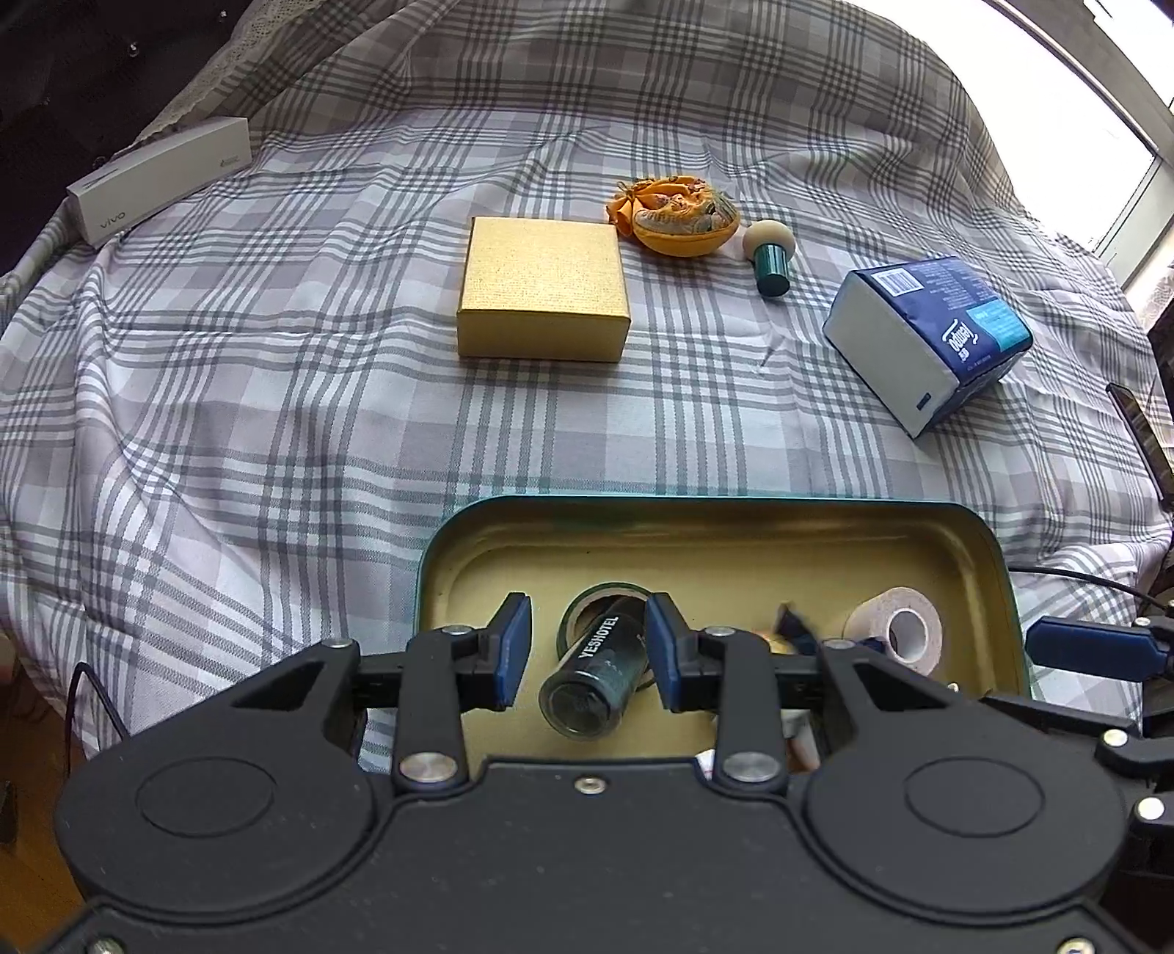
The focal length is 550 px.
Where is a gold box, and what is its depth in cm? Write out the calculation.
Position in the image: (544, 289)
Edges: (463, 286), (625, 292)
Size in pixels = sqrt((625 - 463)**2 + (292 - 286)**2) = 162 px
True size ~ 8.4 cm
Distance from the camera = focal length * true size / size in pixels = 550 * 8.4 / 162 = 28.5 cm
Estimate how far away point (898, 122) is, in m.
0.48
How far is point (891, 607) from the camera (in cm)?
23.6
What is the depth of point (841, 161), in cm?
49.0
